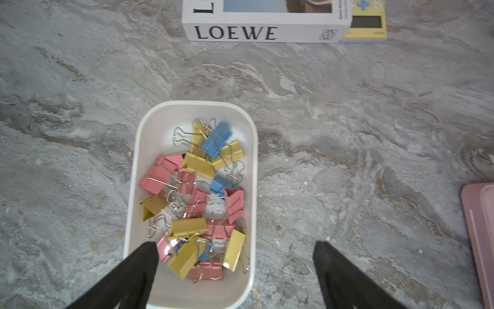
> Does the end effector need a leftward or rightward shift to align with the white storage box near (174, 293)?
Left for the white storage box near (174, 293).
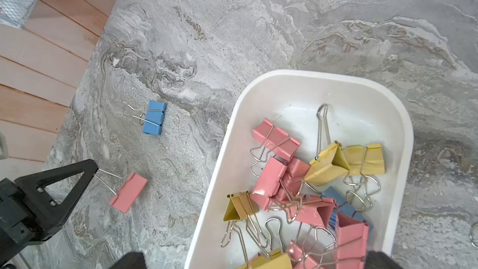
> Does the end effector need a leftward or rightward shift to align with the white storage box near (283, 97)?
Right for the white storage box near (283, 97).
